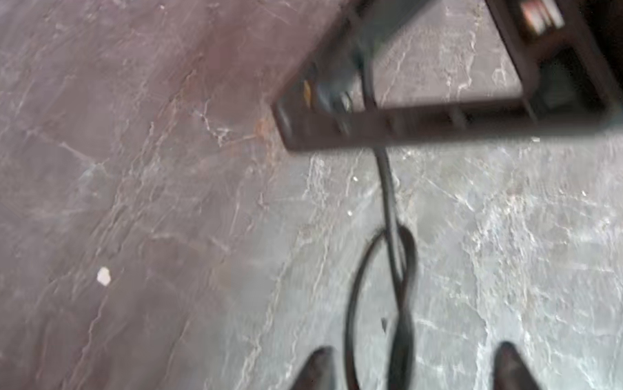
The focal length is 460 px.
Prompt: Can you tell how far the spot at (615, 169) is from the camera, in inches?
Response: 10.1 inches.

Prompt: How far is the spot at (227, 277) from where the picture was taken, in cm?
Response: 24.0 centimetres.

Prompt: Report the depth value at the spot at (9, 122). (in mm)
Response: 270 millimetres.

